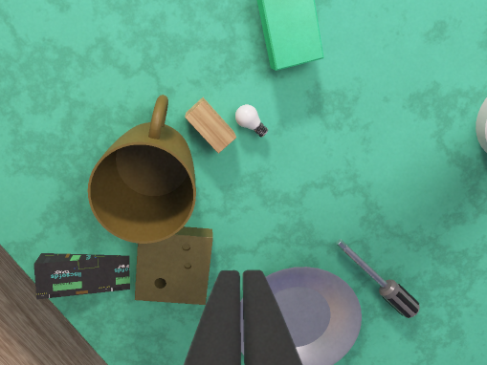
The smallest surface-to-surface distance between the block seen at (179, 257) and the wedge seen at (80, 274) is 0.8cm.
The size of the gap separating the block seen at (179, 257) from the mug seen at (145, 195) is 3.3cm.
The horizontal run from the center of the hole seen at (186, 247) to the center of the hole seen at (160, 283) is 5.2cm.
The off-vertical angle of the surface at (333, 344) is 68°.
